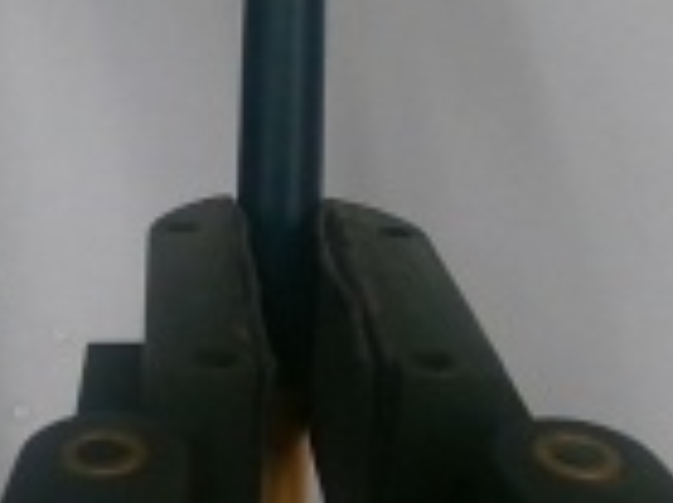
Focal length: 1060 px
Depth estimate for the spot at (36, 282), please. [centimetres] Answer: Maybe 18 cm.
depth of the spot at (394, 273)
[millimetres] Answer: Its depth is about 92 mm.
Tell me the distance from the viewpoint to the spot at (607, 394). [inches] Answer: Looks like 8 in.
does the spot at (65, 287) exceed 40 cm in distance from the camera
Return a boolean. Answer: false
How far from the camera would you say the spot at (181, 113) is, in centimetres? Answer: The depth is 19 cm.
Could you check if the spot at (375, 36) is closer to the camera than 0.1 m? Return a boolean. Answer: false
